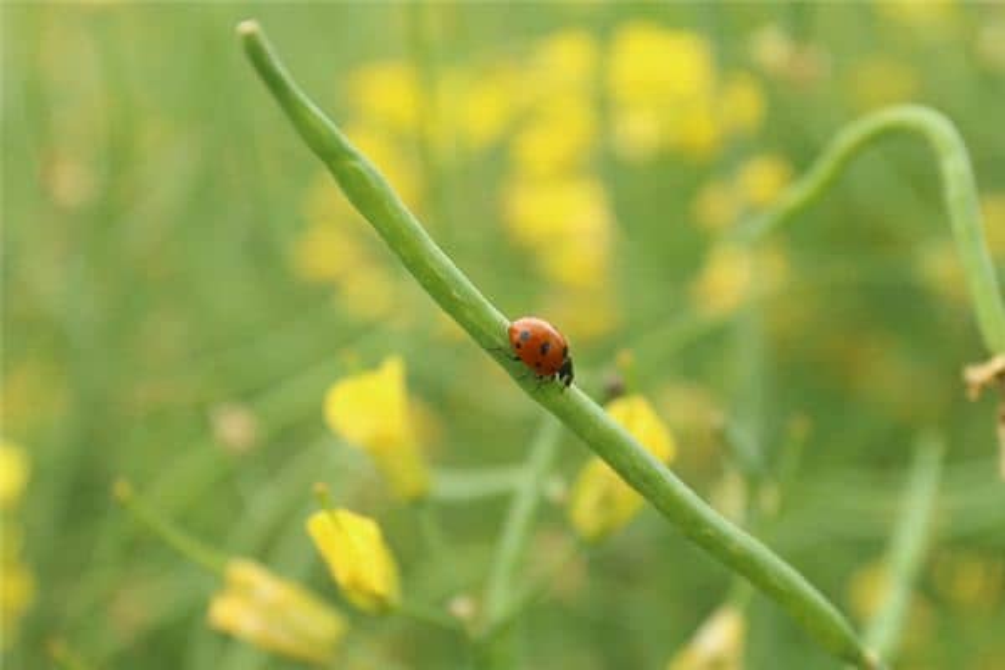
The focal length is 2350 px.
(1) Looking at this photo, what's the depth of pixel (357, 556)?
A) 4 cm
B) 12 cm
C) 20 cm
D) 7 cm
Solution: C) 20 cm
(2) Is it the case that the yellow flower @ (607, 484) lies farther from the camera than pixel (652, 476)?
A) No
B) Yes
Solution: B) Yes
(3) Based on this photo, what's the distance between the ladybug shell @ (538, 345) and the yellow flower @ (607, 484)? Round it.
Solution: 3 cm
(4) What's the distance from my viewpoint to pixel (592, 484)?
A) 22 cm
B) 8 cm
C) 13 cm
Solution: A) 22 cm
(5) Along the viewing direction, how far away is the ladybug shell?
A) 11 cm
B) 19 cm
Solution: B) 19 cm
